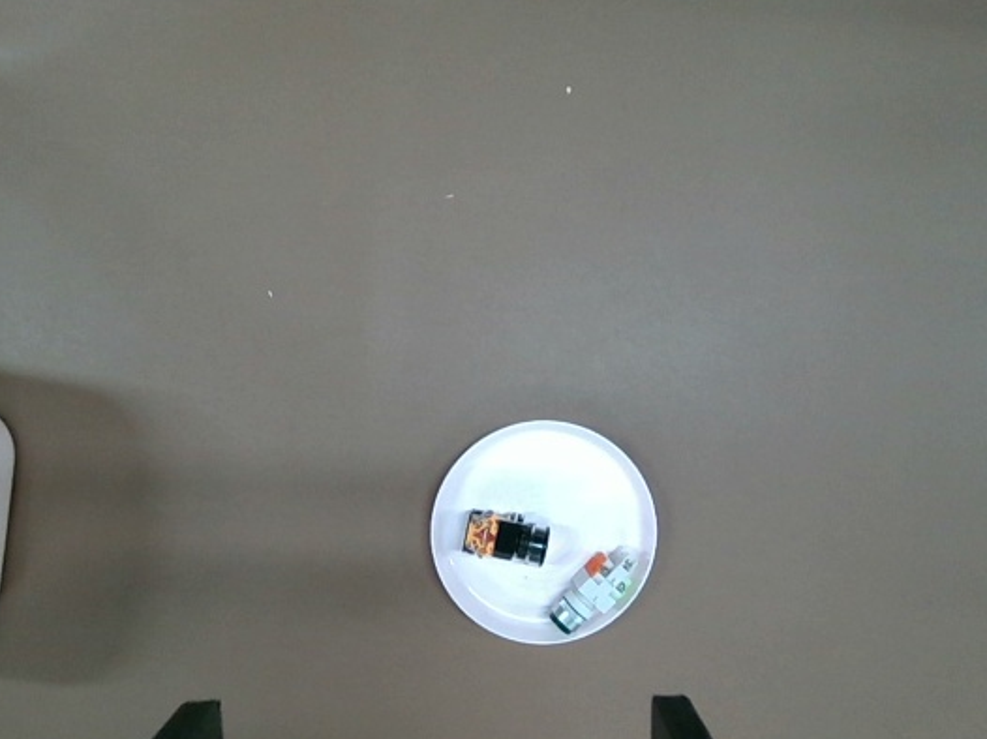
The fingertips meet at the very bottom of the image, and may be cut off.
<question>Operator check: the white plate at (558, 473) left or right of TCP? Return JSON.</question>
<answer>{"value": "right"}</answer>
<question>Estimate depth: the white plate. Give it in centimetres. Return JSON.</question>
<answer>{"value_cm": 60.1}</answer>
